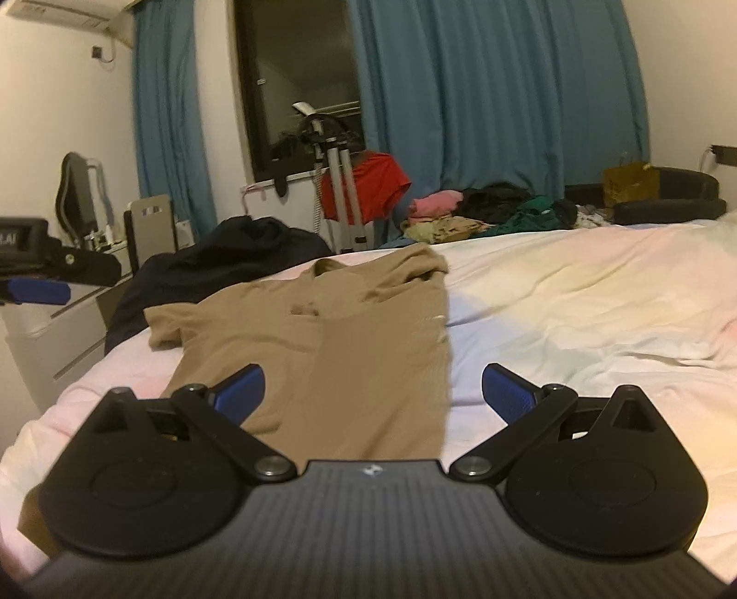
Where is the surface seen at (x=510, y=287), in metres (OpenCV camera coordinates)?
(0.199, 0.002, 0.477)

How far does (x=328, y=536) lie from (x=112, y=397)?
6.8cm

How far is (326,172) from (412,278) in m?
0.875

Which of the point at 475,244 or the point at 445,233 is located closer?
the point at 475,244

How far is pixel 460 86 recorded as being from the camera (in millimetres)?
1428

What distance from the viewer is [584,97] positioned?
135.5 cm

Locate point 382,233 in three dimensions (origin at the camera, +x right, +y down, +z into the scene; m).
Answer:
(0.034, -0.246, 1.581)

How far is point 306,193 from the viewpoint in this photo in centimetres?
179.3

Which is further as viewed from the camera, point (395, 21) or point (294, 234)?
point (395, 21)

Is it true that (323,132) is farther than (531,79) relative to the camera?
No

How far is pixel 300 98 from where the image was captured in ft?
5.835

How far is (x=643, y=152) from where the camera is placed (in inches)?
55.11

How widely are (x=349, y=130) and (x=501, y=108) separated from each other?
765 mm

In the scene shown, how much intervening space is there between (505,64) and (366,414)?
1758mm

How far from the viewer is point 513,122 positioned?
4.780ft

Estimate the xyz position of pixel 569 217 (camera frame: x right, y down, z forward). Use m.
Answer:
(0.759, -0.269, 1.162)

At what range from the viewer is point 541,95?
4.568ft

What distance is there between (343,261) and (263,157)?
1.533 m

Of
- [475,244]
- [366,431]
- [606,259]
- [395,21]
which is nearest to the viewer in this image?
[366,431]

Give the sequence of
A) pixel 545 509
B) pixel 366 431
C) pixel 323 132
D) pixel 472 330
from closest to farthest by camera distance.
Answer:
pixel 545 509 < pixel 366 431 < pixel 472 330 < pixel 323 132

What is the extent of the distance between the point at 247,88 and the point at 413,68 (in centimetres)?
106.9

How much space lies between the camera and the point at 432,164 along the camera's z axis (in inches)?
60.46

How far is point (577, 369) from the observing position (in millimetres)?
298
